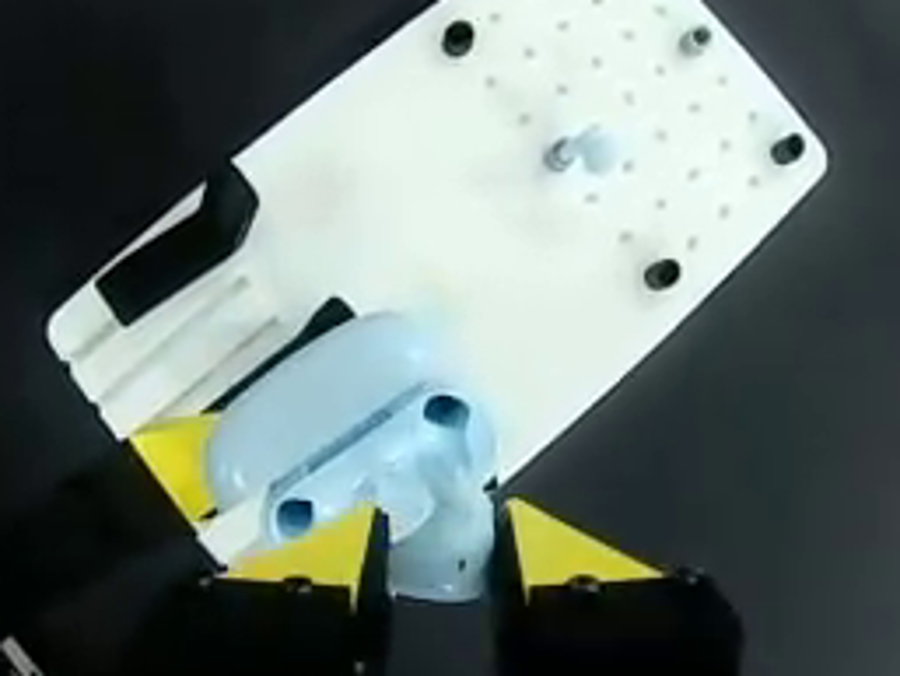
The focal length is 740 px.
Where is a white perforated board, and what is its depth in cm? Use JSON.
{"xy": [411, 197], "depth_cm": 27.7}
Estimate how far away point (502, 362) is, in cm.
27.2
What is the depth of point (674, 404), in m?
0.281
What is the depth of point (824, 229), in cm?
29.8
